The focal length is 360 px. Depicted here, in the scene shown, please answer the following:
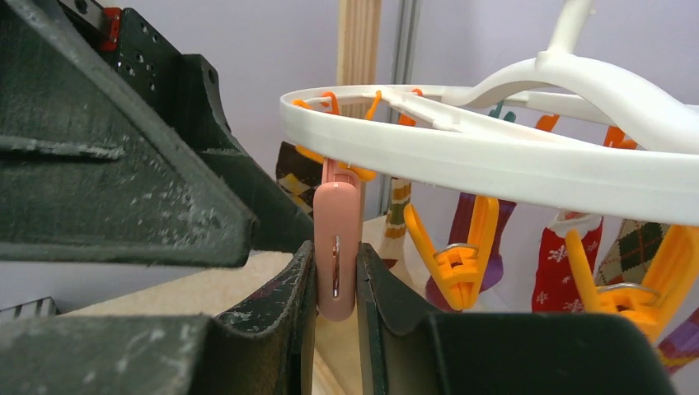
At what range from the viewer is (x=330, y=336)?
1.975 feet

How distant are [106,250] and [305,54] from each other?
628 mm

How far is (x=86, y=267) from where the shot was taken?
65.8cm

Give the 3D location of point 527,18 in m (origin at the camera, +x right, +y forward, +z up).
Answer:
(0.254, 0.505, 0.260)

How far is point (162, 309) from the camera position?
636mm

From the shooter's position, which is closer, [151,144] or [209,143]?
[151,144]

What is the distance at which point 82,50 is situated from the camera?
7.9 centimetres

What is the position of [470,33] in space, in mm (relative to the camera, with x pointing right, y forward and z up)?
(200, 589, 278)

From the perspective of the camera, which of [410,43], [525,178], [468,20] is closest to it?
[525,178]

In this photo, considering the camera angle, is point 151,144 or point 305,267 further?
point 305,267

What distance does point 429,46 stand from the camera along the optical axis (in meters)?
0.68

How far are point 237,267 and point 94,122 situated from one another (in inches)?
1.76

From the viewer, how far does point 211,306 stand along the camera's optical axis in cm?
64.8

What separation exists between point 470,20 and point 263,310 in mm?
638

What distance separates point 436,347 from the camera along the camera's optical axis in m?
0.03

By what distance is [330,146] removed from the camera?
5.08 inches

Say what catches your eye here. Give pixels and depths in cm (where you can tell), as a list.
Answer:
- hanger (494, 157)
- pink peg (335, 239): 12.0 cm

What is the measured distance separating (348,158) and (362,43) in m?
0.32
